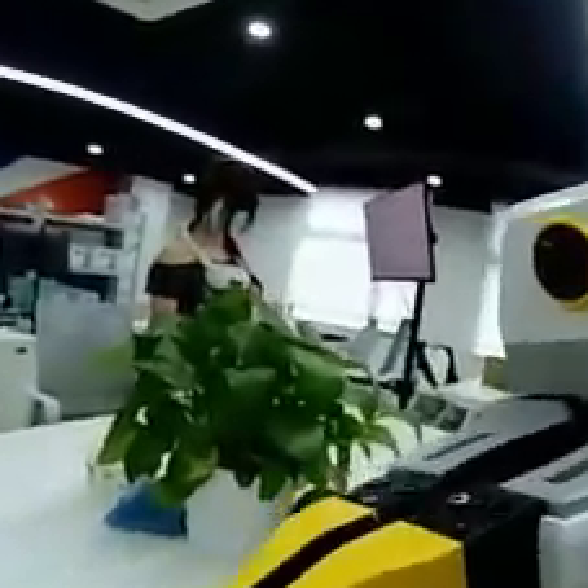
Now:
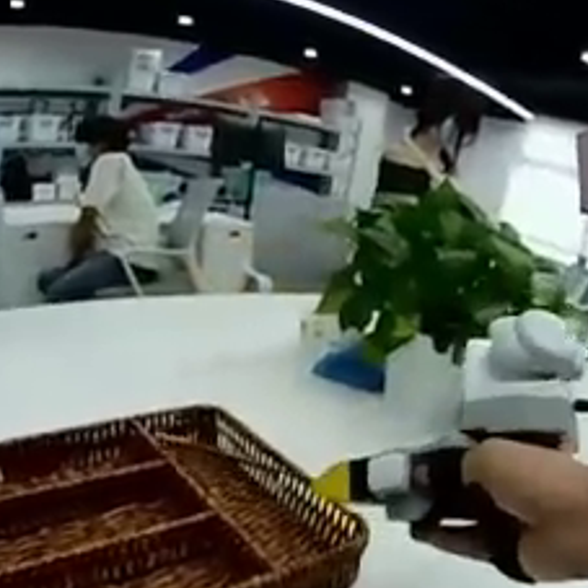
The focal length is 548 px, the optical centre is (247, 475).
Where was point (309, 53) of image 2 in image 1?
[94, 149]
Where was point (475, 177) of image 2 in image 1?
[257, 255]
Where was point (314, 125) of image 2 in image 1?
[98, 225]
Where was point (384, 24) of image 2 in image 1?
[169, 113]
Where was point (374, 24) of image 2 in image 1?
[159, 114]
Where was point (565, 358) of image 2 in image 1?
moved
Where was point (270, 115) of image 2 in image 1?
[54, 218]
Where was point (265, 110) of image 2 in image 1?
[49, 213]
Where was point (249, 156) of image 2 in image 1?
[34, 264]
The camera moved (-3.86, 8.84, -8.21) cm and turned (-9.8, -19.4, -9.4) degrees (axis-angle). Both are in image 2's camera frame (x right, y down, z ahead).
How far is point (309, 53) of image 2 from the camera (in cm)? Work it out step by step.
Match in image 1: (94, 149)
Lens distortion: too large to triangulate
Depth ≈ 435.3 cm
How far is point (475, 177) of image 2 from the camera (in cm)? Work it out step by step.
Match in image 1: (257, 255)
Lens distortion: too large to triangulate
Depth ≈ 485.1 cm
